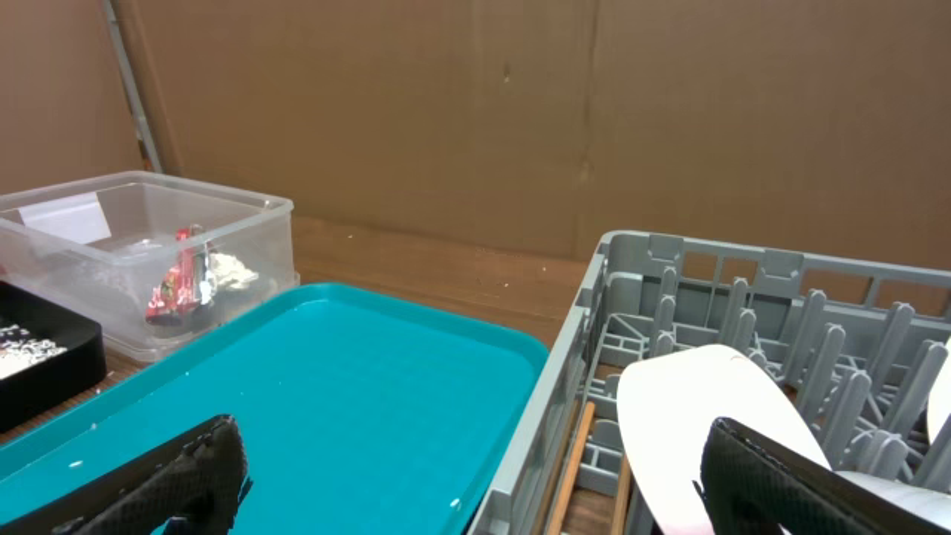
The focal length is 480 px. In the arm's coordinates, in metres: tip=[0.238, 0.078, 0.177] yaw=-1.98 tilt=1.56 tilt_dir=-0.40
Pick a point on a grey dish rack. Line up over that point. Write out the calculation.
Grey dish rack: at (843, 335)
Where the gripper would land: below the picture
Offset right in the picture ~ 0.243 m
Offset up in the picture ~ 0.198 m
Picture right, in the arm's axes = (cos(yaw), sin(yaw)) = (cos(-1.98), sin(-1.98)) = (-0.398, -0.917)
Picture up, in the arm's axes = (-sin(yaw), cos(yaw)) = (0.917, -0.398)
Move = offset right * picture right + offset up * picture up = 0.243 * (-0.398, -0.917) + 0.198 * (0.917, -0.398) = (0.085, -0.302) m
Goal = tip + move = (0.238, 0.078) + (0.085, -0.302) = (0.323, -0.224) m
Length of the move = sqrt(0.085**2 + (-0.302)**2) = 0.314 m
Lined up already (within 0.02 m)? 0.314 >= 0.02, so no
